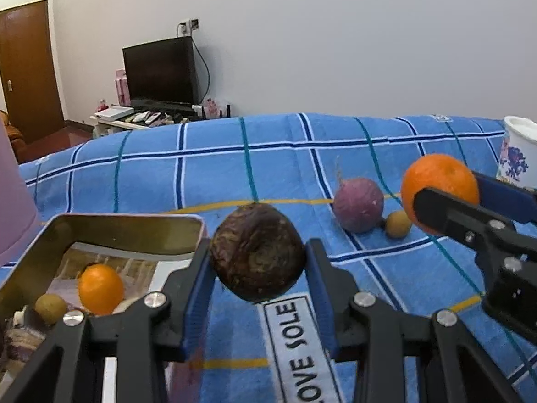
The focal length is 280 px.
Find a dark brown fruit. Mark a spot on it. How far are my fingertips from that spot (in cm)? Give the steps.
Where the fingertips would meet: at (260, 248), depth ~ 13.1 cm
Dark brown fruit: at (258, 252), depth ~ 10.2 cm
Ahead = object depth - fingertip depth = 10.2 - 13.1 = -2.9 cm
Right of the fingertips ~ -0.1 cm
Down from the fingertips ~ -0.6 cm
Distance = sqrt(ahead**2 + right**2 + down**2) = sqrt((-2.9)**2 + (-0.1)**2 + (-0.6)**2) = 3.0 cm
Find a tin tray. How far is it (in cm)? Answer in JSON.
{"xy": [131, 229], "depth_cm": 21.3}
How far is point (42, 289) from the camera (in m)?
0.171
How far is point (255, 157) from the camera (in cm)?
32.0
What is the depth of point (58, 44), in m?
2.868
